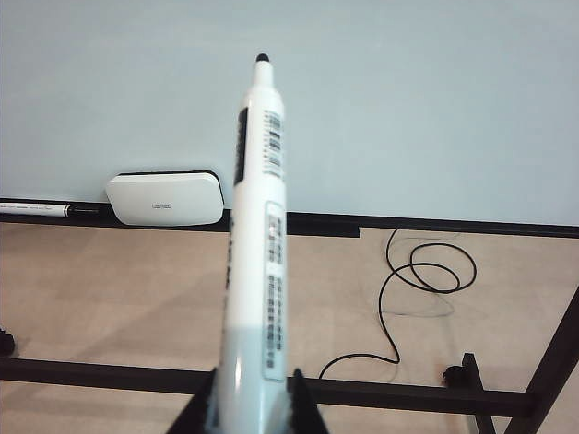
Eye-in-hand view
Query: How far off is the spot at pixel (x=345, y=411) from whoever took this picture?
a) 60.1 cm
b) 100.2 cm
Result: b)
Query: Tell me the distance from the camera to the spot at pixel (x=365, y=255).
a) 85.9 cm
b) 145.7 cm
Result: b)
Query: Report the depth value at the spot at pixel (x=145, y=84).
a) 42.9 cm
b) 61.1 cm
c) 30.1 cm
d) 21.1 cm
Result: a)
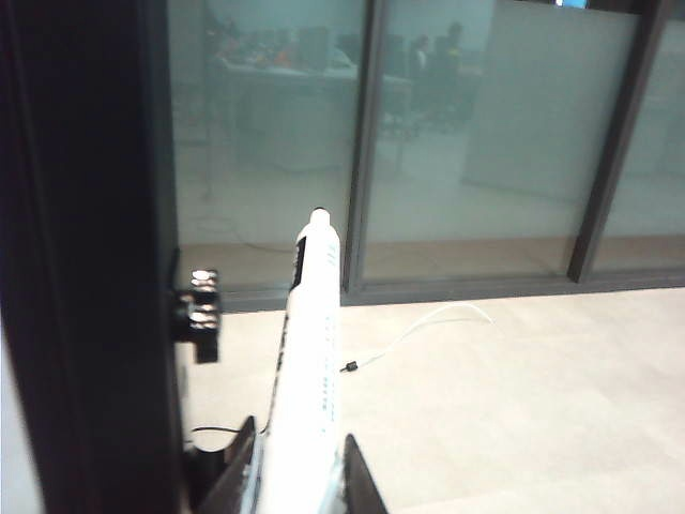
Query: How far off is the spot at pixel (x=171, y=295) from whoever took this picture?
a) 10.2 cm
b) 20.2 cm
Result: a)
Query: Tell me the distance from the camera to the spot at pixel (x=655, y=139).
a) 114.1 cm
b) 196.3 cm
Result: b)
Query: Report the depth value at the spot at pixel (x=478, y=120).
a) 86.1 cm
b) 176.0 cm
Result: b)
